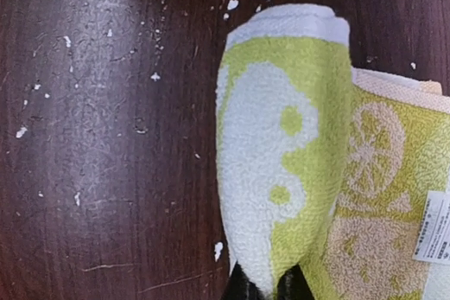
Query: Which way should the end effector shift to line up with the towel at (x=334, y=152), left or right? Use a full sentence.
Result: To reach the towel at (x=334, y=152), the hand has to go right.
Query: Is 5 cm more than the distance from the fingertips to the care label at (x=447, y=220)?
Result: No
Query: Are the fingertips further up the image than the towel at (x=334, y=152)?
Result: No.
